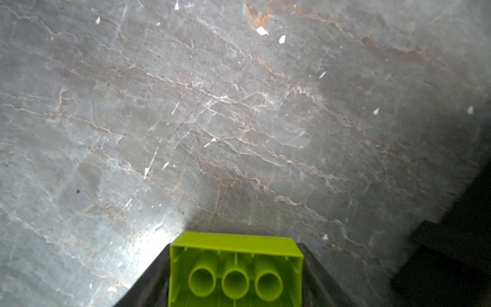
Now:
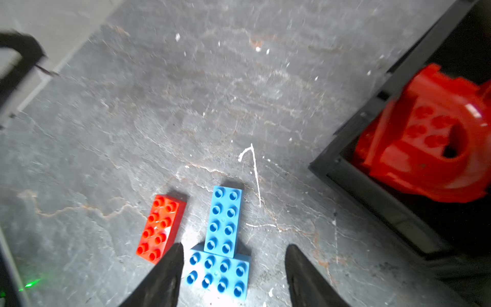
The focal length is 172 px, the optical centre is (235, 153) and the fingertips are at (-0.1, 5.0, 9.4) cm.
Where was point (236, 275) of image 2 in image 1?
out of view
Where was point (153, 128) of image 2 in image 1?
[30, 197]
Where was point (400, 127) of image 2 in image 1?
out of view
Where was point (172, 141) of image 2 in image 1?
[75, 230]
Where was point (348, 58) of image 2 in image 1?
[435, 75]
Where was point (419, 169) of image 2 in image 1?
out of view
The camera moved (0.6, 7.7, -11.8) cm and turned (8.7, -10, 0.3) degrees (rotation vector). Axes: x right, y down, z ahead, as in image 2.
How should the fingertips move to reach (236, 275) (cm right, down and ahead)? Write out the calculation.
Match in image 1: out of view, so can't triangulate
Depth ~ 16.4 cm
Right of the camera ~ 0.1 cm
Down from the camera ~ 10.9 cm
From the fingertips = (right, down, depth) - fingertips = (0.1, 10.9, 16.4) - (-0.1, 5.0, 9.4) = (0.2, 5.9, 7.0) cm
If I closed now, would that point be between the fingertips? no
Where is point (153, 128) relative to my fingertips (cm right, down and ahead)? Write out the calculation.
Match in image 1: (30, 197)
Lens distortion: small
With the camera's turn undone = (30, 197) rotated by (-8.7, 10, -0.3) degrees = (84, 217)
Parallax in y = 217 - 128 = 89 px
Pixels from centre = 217 - 153 = 64 px
Depth = (focal length * move down - pixels from centre * move ahead) / parallax = (172 * 7.7 - 64 * (-11.8)) / 89 = (1324.4 - (-755.2)) / 89 = 2079.6 / 89 = 23.4 cm
Right of the camera ~ -11.2 cm
Down from the camera ~ -3.2 cm
From the fingertips = (right, down, depth) - fingertips = (-11.2, -3.2, 23.4) - (-0.1, 5.0, 9.4) = (-11.1, -8.2, 14.0) cm
If I closed now, would that point be between the fingertips? no
